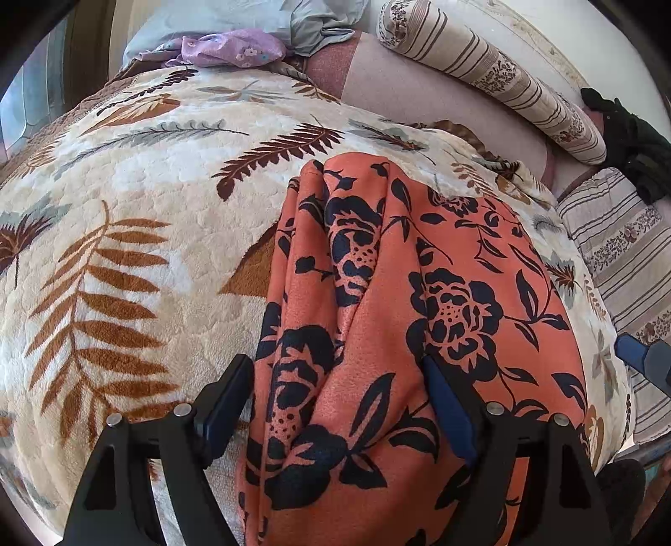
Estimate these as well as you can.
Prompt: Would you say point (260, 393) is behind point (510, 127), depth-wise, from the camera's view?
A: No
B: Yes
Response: A

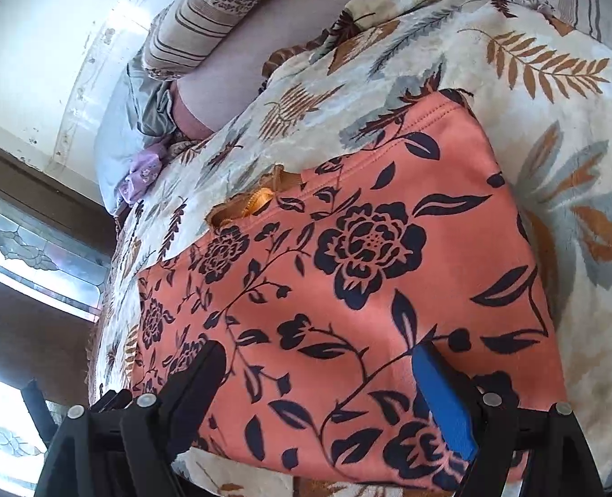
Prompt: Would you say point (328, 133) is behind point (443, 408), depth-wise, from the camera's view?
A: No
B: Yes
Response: B

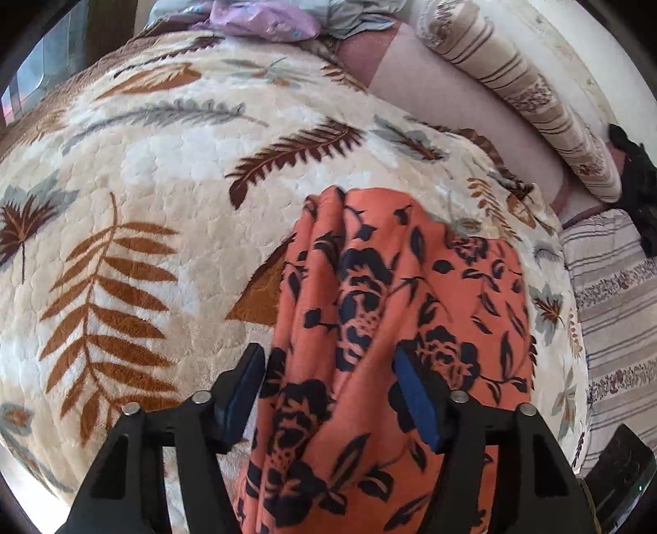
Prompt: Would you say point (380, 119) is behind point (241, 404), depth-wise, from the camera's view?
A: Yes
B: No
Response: A

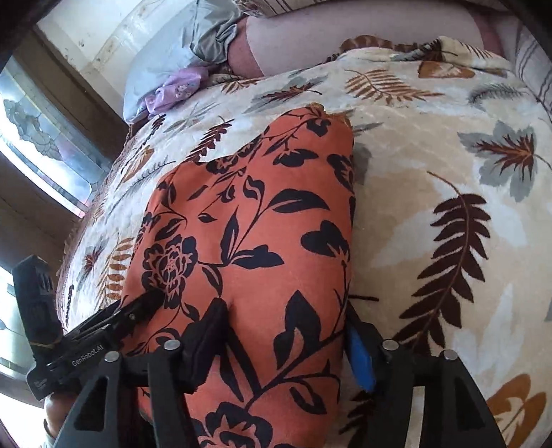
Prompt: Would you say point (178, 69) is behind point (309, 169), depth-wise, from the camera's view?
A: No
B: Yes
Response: B

